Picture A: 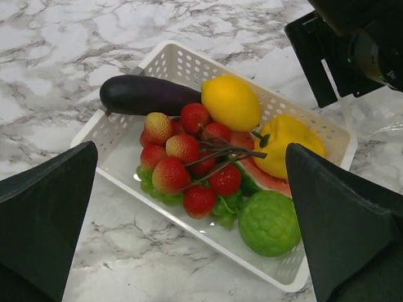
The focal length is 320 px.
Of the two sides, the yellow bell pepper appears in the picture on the right.
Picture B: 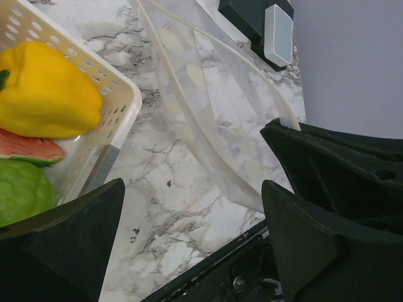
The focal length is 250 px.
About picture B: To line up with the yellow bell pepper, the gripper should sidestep left.
